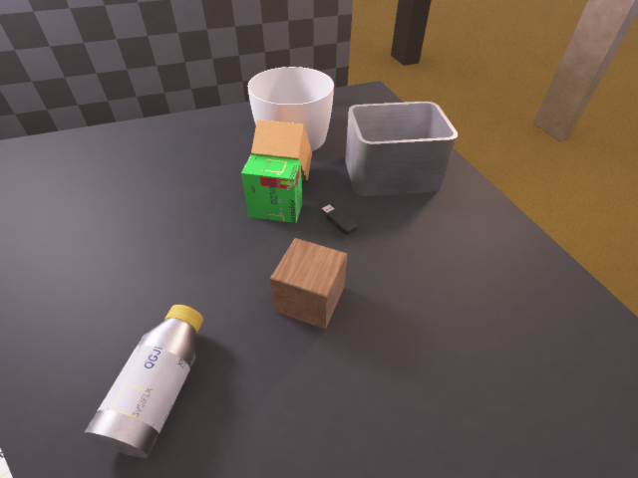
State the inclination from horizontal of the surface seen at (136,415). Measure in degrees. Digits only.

33

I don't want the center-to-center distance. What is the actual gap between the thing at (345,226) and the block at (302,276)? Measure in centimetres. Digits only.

7.0

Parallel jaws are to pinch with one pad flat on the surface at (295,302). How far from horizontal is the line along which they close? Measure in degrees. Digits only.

0

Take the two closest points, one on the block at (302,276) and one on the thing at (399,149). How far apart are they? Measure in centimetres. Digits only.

14.6

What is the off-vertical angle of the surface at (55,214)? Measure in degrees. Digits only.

90

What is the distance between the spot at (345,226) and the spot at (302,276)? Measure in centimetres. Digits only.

12.4

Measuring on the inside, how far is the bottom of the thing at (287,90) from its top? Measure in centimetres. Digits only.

7.7

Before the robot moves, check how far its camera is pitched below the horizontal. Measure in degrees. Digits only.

46

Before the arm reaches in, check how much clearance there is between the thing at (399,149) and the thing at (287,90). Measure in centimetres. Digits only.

3.7

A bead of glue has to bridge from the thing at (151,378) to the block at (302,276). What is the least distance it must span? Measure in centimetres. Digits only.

6.4

